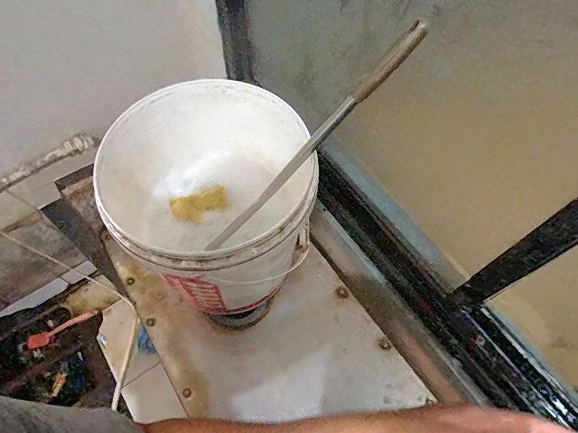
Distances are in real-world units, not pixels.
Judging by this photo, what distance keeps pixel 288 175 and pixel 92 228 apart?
0.941 m

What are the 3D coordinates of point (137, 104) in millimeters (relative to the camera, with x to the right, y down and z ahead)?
(-235, -173, 585)

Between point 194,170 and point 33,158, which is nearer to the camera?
point 194,170

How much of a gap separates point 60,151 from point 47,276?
1.783ft

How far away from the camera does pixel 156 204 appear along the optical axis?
75.0cm

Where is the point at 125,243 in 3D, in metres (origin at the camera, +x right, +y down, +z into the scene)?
(-0.209, 0.034, 0.484)

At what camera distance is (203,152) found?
2.395 ft

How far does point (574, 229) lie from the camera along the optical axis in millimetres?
427

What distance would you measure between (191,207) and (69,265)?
86.0cm

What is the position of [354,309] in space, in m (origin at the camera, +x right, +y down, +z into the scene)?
(0.123, 0.177, 0.748)

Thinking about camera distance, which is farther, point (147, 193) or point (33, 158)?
point (33, 158)

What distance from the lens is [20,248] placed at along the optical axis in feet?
3.701

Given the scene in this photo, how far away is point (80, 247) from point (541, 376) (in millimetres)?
1251

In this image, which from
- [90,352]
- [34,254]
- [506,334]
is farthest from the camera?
[90,352]

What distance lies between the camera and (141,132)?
632 mm

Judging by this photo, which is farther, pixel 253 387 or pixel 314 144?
pixel 253 387

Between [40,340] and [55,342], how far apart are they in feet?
0.173

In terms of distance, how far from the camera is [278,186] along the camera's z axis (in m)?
0.588

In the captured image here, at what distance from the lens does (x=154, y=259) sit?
1.556ft

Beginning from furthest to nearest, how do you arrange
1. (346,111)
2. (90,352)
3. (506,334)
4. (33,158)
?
(90,352), (33,158), (506,334), (346,111)

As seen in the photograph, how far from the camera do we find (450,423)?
0.963 feet

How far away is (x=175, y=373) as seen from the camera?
691mm

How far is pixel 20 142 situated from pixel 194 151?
0.529 metres
